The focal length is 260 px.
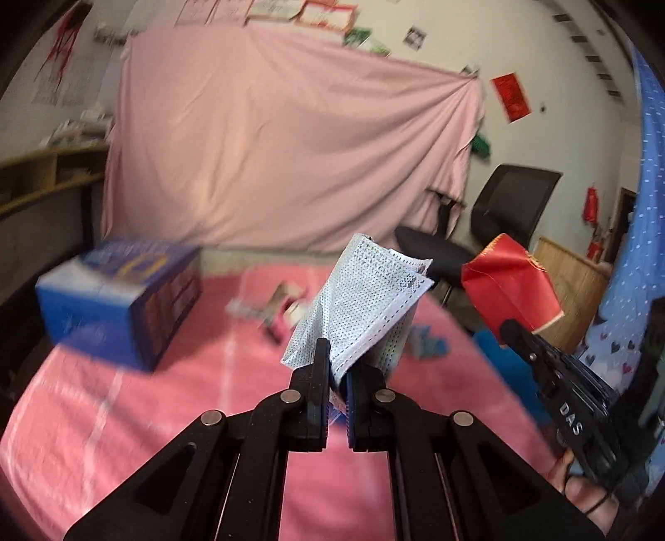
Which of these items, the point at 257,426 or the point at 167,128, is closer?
the point at 257,426

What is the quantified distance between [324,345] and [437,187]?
1329mm

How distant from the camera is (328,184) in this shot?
1.12m

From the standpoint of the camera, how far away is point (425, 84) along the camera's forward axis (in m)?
0.95

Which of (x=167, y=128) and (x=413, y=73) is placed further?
(x=413, y=73)

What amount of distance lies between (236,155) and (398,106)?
2.614 feet

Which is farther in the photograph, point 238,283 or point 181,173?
point 181,173

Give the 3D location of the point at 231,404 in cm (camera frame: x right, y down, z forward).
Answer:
(-8.1, 9.8, 17.4)

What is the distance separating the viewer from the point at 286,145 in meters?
1.01

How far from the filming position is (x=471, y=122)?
101.1cm

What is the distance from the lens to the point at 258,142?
97.6 centimetres

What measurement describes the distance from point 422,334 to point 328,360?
233mm

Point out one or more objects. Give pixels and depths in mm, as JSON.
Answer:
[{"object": "blue box", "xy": [120, 308], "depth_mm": 134}, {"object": "crumpled pale-blue face mask", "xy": [366, 304], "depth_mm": 104}, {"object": "pink checked table", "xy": [166, 416], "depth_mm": 142}, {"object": "squashed red paper cup", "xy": [509, 287], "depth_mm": 155}]

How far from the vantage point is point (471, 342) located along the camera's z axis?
1.083ft

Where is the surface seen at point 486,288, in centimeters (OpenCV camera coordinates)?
(11.8, 0.6, 17.1)

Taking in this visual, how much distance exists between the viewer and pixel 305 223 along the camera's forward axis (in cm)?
117.9

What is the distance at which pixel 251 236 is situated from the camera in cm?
115.5

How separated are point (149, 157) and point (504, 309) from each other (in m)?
1.33
